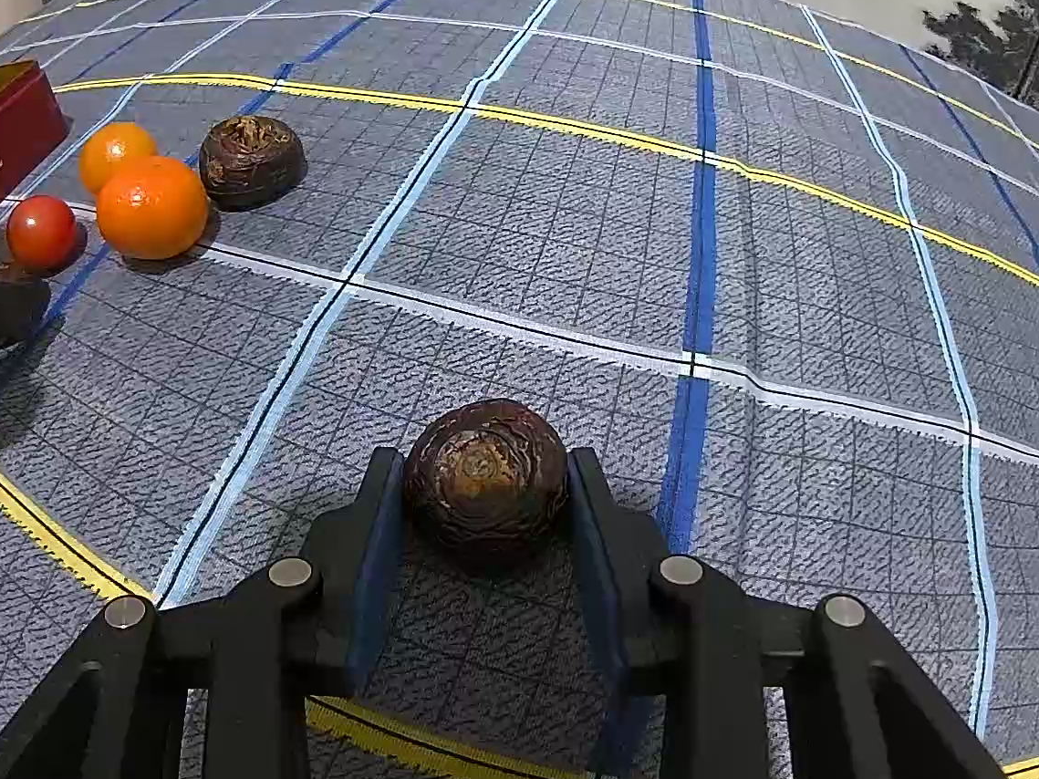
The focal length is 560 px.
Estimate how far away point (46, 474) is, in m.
0.122
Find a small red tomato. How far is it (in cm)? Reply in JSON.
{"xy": [41, 233], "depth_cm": 16.0}
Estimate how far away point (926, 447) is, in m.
0.125
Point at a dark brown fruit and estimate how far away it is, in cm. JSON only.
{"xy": [487, 471], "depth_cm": 10.3}
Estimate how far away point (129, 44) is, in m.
0.332
